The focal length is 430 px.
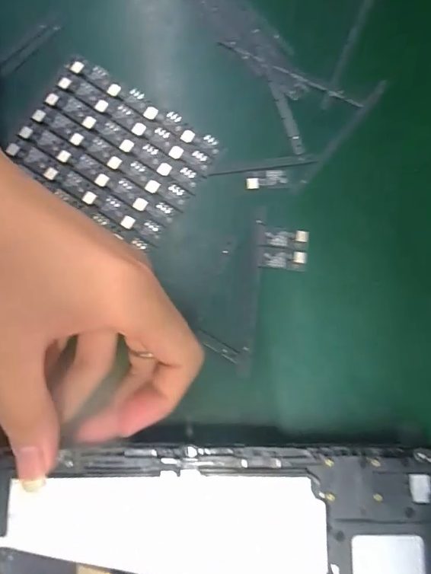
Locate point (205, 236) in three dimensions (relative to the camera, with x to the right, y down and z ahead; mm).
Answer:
(-5, -28, 237)

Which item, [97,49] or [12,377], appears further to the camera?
[97,49]

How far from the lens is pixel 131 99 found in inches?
9.70

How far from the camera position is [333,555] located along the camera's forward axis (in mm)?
192

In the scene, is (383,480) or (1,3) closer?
(383,480)

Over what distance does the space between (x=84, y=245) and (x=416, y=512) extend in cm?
18.9

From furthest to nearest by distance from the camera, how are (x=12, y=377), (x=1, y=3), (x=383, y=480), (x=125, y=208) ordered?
(x=1, y=3), (x=125, y=208), (x=383, y=480), (x=12, y=377)

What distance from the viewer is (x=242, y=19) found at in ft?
0.85

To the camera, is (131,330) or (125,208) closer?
(131,330)

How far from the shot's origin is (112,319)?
0.17 m

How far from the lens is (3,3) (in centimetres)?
27.5

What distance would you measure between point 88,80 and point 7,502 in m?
0.22

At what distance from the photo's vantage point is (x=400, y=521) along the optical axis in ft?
0.64

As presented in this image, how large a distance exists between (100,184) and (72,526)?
0.560 ft

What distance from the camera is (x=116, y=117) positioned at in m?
0.24

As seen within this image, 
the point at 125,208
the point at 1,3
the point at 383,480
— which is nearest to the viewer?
the point at 383,480

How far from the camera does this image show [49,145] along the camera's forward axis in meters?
0.24

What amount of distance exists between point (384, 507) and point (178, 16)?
0.29 m

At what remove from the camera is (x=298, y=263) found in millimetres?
238

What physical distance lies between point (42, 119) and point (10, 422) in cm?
16.5

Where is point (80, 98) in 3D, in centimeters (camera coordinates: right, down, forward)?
(-7.7, -10.8, 24.4)

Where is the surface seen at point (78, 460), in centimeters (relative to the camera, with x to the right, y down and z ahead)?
(-6.1, 7.8, 19.1)

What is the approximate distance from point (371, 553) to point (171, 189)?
20.5cm
